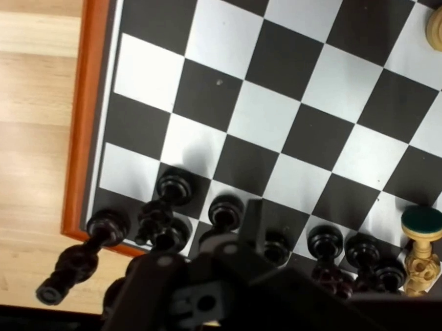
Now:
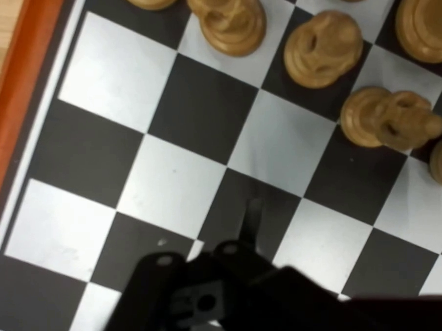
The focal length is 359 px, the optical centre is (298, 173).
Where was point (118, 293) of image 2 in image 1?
[192, 122]
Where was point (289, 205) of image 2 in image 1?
[314, 50]
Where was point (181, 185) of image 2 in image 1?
[230, 35]
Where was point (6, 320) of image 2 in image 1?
[122, 141]
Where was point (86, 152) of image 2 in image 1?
[158, 10]
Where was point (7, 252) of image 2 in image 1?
[115, 91]
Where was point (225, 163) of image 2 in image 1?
[262, 15]
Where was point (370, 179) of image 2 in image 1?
[382, 25]
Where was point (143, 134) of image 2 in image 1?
out of view
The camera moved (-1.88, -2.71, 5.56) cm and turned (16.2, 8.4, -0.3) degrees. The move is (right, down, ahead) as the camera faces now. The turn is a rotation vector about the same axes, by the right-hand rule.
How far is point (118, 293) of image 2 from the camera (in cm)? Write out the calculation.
Match in image 1: (192, 122)
Lens distortion: small
Corrected for the turn = (192, 122) rotated by (-16.2, -8.4, 0.3) degrees = (131, 224)
Disparity in y = 224 − 293 = -69 px
Pixels from centre = 224 − 173 = 51 px
Depth = (focal length × move down − pixels from centre × move ahead) ÷ disparity = (359 × (-2.71) − 51 × 5.56) ÷ (-69) = (-972.89 − 283.56) ÷ (-69) = -1256.45 ÷ (-69) = 18.2 cm
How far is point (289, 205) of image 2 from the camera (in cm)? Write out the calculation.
Match in image 1: (314, 50)
Lens distortion: small
Corrected for the turn = (314, 50) rotated by (-16.2, -8.4, 0.3) degrees = (262, 156)
Disparity in y = 156 − 205 = -49 px
Pixels from centre = 156 − 173 = -17 px
Depth = (focal length × move down − pixels from centre × move ahead) ÷ disparity = (359 × (-2.71) − (-17) × 5.56) ÷ (-49) = (-972.89 − (-94.52)) ÷ (-49) = -878.37 ÷ (-49) = 17.9 cm
